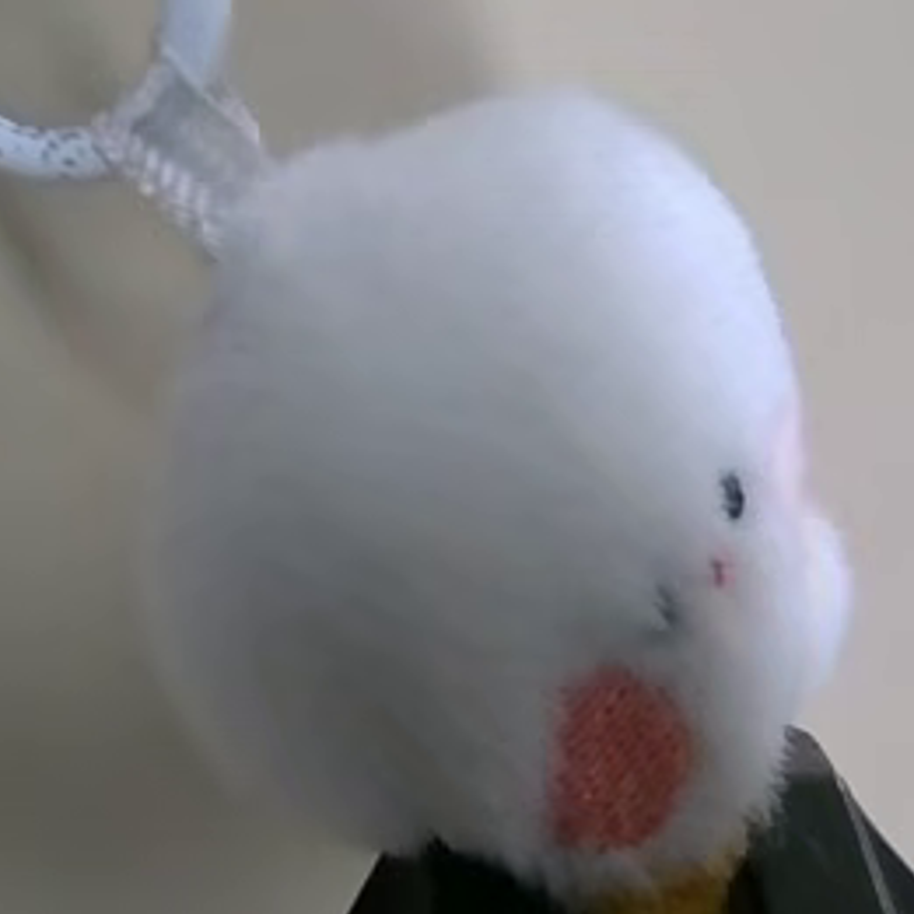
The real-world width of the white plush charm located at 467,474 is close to 4 cm.
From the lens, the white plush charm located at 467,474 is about 7 cm away.
